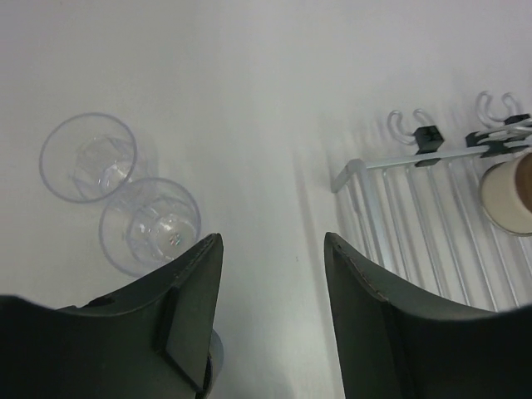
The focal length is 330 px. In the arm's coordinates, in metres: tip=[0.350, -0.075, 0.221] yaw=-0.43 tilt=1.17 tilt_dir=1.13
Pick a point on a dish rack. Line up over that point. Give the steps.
Dish rack: at (424, 226)
Where the gripper would land: (268, 274)
Error right in the picture ~ 0.174 m
Error up in the picture ~ 0.052 m
Picture right, in the arm's axes = (cos(yaw), sin(yaw)) = (cos(-0.43), sin(-0.43)) = (0.909, -0.417)
Picture up, in the arm's axes = (-sin(yaw), cos(yaw)) = (0.417, 0.909)
Move = error right * picture right + error up * picture up = 0.174 * (0.909, -0.417) + 0.052 * (0.417, 0.909) = (0.180, -0.025) m
Goal = tip + move = (0.350, -0.075) + (0.180, -0.025) = (0.530, -0.100) m
Length of the move = sqrt(0.180**2 + (-0.025)**2) = 0.182 m
Already lined up (within 0.02 m)? 0.182 >= 0.02, so no
